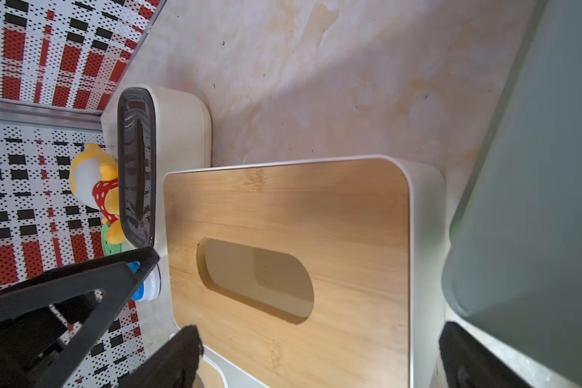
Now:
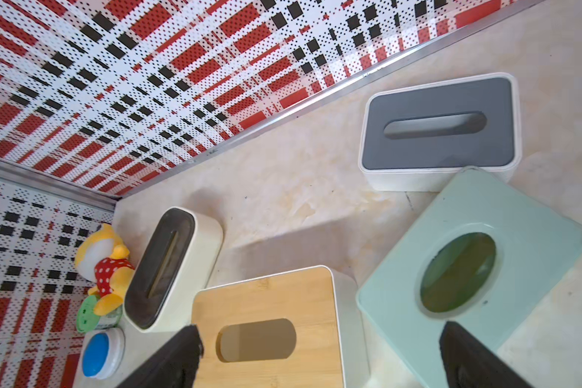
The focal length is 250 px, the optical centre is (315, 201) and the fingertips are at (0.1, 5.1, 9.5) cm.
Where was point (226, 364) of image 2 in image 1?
[212, 293]
